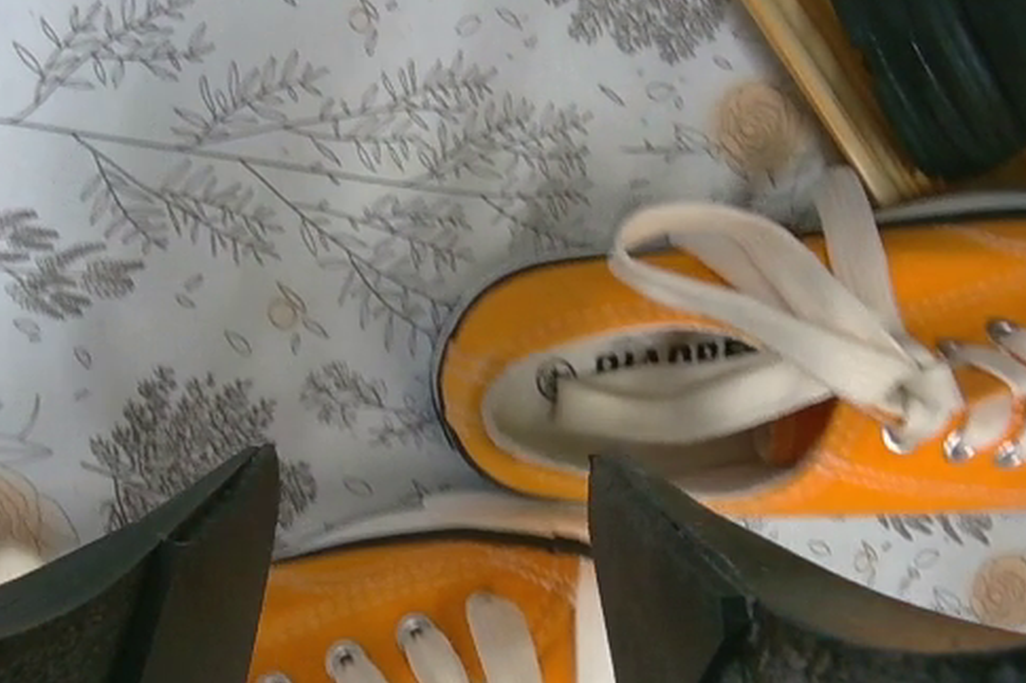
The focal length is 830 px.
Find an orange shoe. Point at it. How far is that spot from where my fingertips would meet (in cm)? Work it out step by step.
Where the fingertips would meet: at (431, 466), depth ≈ 14.9 cm
Orange shoe: at (908, 362), depth ≈ 16.7 cm
Forward = object depth - fingertip depth = 16.7 - 14.9 = 1.8 cm
Right of the fingertips ≈ 9.7 cm
Down from the fingertips ≈ -1.9 cm
Distance = √(forward² + right² + down²) = √(1.8² + 9.7² + (-1.9)²) = 10.0 cm
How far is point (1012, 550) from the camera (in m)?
0.272
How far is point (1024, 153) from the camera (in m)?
0.227
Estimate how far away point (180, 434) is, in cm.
22.1
